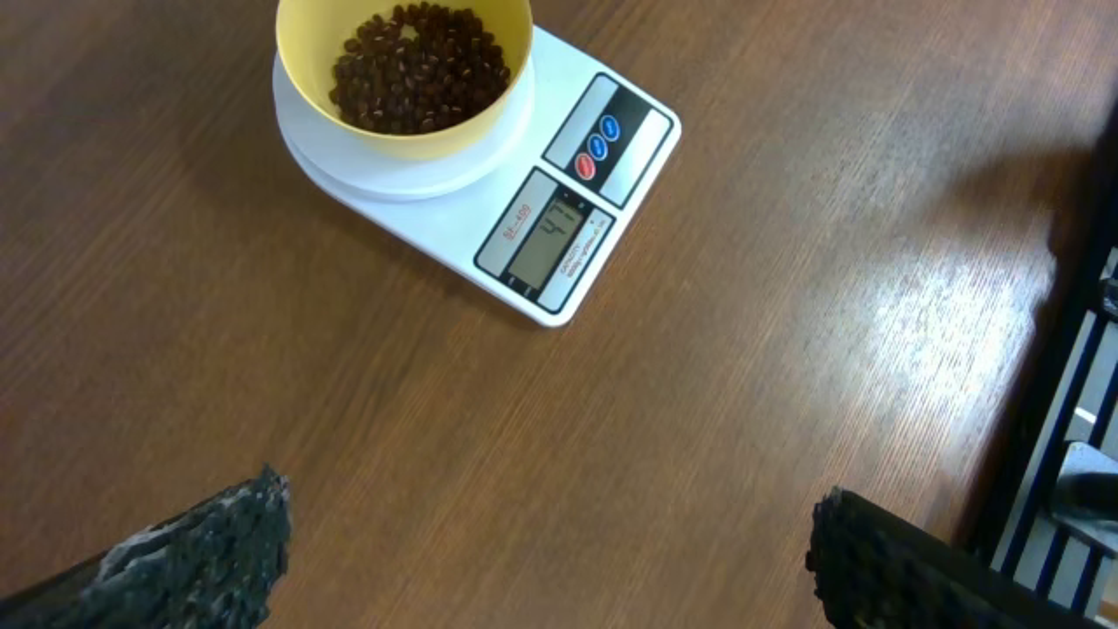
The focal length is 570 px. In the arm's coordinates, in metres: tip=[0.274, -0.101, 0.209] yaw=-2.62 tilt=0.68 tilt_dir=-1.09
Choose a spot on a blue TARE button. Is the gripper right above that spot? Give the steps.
Blue TARE button: pixel (612, 130)
Spot straight below the gripper: (543, 464)
Offset right in the image ≈ 0.037 m
Offset up in the image ≈ 0.192 m
Image right, in the arm's axes = (cos(yaw), sin(yaw)) = (cos(-2.62), sin(-2.62)) = (-0.867, -0.498)
Image up, in the arm's axes = (-sin(yaw), cos(yaw)) = (0.498, -0.867)
Move = offset right × image right + offset up × image up = 0.037 × (-0.867, -0.498) + 0.192 × (0.498, -0.867) = (0.064, -0.185) m
Target = tip + move = (0.274, -0.101) + (0.064, -0.185) = (0.338, -0.286) m
Distance to move = √(0.064² + (-0.185)²) = 0.196 m
Lined up (within 0.02 m)? 0.196 ≥ 0.02, so no
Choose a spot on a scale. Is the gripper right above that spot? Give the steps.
Scale: pixel (514, 208)
Spot straight below the gripper: (543, 464)
Offset right in the image ≈ -0.019 m
Offset up in the image ≈ 0.139 m
Image right, in the arm's axes = (cos(yaw), sin(yaw)) = (cos(-2.62), sin(-2.62)) = (-0.867, -0.498)
Image up, in the arm's axes = (-sin(yaw), cos(yaw)) = (0.498, -0.867)
Move = offset right × image right + offset up × image up = -0.019 × (-0.867, -0.498) + 0.139 × (0.498, -0.867) = (0.086, -0.111) m
Target = tip + move = (0.274, -0.101) + (0.086, -0.111) = (0.360, -0.212) m
Distance to move = √(0.086² + (-0.111)²) = 0.140 m
Lined up (within 0.02 m)? 0.140 ≥ 0.02, so no
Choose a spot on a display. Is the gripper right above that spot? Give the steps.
Display: pixel (561, 221)
Spot straight below the gripper: (543, 464)
Offset right in the image ≈ 0.007 m
Offset up in the image ≈ 0.134 m
Image right, in the arm's axes = (cos(yaw), sin(yaw)) = (cos(-2.62), sin(-2.62)) = (-0.867, -0.498)
Image up, in the arm's axes = (-sin(yaw), cos(yaw)) = (0.498, -0.867)
Move = offset right × image right + offset up × image up = 0.007 × (-0.867, -0.498) + 0.134 × (0.498, -0.867) = (0.061, -0.120) m
Target = tip + move = (0.274, -0.101) + (0.061, -0.120) = (0.335, -0.221) m
Distance to move = √(0.061² + (-0.120)²) = 0.135 m
Lined up (within 0.02 m)? 0.135 ≥ 0.02, so no
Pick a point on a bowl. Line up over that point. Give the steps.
Bowl: pixel (311, 44)
Spot straight below the gripper: (543, 464)
Offset right in the image ≈ -0.121 m
Offset up in the image ≈ 0.205 m
Image right, in the arm's axes = (cos(yaw), sin(yaw)) = (cos(-2.62), sin(-2.62)) = (-0.867, -0.498)
Image up, in the arm's axes = (-sin(yaw), cos(yaw)) = (0.498, -0.867)
Move = offset right × image right + offset up × image up = -0.121 × (-0.867, -0.498) + 0.205 × (0.498, -0.867) = (0.207, -0.117) m
Target = tip + move = (0.274, -0.101) + (0.207, -0.117) = (0.481, -0.218) m
Distance to move = √(0.207² + (-0.117)²) = 0.238 m
Lined up before moving (within 0.02 m)? 0.238 ≥ 0.02, so no
